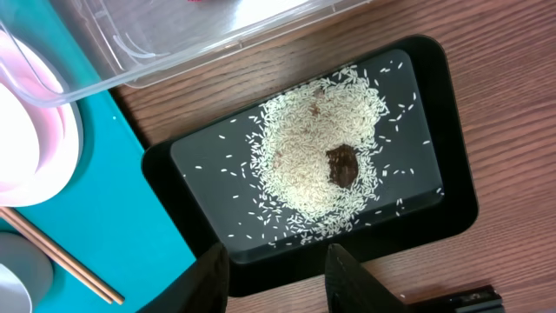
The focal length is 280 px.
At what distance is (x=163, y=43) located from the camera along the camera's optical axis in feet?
0.840

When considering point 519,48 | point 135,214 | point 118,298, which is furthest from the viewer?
point 118,298

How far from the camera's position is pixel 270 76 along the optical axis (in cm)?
26.4

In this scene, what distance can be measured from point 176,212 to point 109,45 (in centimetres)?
16.9

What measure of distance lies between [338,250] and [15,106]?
0.348m

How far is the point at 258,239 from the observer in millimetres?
325

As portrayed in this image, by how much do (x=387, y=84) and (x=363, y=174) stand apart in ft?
0.298

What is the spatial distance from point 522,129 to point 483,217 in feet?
0.326

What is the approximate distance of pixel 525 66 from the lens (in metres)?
0.249

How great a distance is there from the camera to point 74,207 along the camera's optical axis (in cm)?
32.1

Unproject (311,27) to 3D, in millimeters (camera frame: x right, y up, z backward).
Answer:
(32, 113, -248)

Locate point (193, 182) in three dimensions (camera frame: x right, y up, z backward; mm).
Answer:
(-88, -29, -304)

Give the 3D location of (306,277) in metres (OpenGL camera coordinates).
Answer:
(0.032, -0.128, -0.295)

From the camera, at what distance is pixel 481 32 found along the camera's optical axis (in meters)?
0.241

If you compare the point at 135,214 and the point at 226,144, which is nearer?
the point at 226,144

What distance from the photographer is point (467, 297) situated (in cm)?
33.0

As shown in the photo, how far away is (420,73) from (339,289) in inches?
9.13

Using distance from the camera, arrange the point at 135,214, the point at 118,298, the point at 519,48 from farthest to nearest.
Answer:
the point at 118,298 → the point at 135,214 → the point at 519,48

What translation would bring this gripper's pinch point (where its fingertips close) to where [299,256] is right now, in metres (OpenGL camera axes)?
(0.027, -0.079, -0.224)

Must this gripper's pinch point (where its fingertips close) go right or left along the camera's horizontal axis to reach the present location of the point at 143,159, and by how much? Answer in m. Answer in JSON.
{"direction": "left", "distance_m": 0.118}

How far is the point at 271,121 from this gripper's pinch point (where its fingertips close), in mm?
194

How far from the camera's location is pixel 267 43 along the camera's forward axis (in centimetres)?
25.4

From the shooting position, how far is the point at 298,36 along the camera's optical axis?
251 mm

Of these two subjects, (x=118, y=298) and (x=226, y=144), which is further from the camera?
(x=118, y=298)

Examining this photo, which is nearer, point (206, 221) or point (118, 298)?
point (206, 221)

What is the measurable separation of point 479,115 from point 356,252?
17.9 centimetres

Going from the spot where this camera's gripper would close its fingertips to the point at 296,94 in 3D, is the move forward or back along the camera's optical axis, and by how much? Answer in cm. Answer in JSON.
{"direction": "forward", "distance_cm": 17.1}
